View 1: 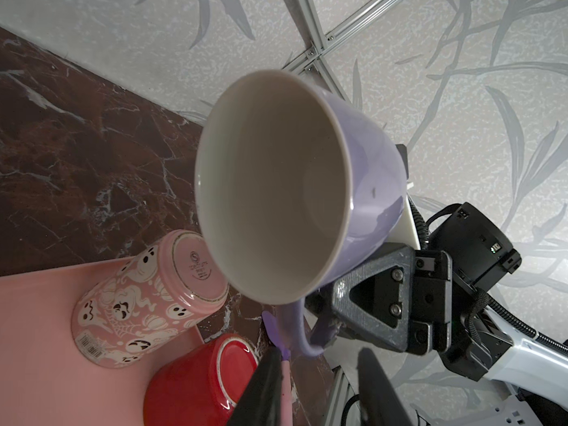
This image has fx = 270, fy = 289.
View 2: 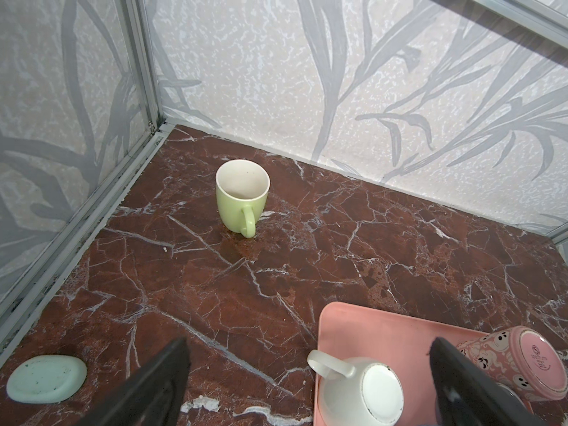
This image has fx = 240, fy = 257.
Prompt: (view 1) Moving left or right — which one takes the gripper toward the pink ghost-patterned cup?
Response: Left.

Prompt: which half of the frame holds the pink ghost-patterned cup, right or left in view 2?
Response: Right.

